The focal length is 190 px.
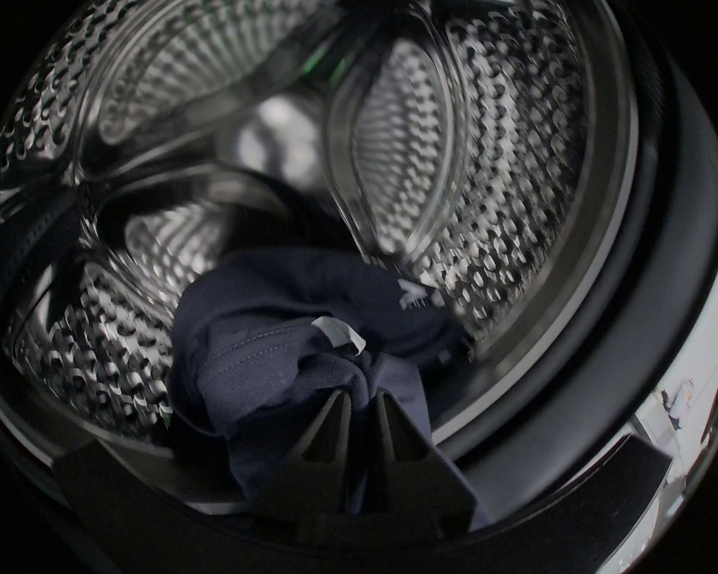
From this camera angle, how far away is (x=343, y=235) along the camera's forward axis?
22.9 cm

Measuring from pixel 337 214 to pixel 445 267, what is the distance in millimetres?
176

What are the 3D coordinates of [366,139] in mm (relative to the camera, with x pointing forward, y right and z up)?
(176, 8, 157)

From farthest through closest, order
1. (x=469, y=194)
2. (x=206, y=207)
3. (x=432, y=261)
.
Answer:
(x=432, y=261), (x=469, y=194), (x=206, y=207)

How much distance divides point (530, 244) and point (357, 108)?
0.796ft

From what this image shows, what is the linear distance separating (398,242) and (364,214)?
90 millimetres

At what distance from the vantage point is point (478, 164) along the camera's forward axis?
21.7 cm

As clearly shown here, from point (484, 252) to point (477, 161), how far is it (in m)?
0.13

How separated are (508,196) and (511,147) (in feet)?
0.21

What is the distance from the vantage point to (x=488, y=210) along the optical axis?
8.75 inches

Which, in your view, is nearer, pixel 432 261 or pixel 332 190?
pixel 332 190

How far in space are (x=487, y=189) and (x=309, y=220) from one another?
0.781 ft

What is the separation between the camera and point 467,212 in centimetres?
24.8

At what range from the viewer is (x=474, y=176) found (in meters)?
0.23

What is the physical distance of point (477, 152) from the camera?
0.21 m

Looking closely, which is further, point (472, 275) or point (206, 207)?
point (472, 275)

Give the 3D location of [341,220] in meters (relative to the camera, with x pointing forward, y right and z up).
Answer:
(0.214, -0.020, 0.076)

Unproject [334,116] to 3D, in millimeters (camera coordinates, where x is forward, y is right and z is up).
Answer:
(141, -22, 156)

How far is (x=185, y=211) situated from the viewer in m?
0.15

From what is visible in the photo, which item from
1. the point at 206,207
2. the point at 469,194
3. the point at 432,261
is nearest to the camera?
the point at 206,207

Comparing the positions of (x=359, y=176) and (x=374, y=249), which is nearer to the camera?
(x=359, y=176)

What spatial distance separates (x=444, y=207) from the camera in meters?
0.28

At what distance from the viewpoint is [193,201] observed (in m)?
0.15
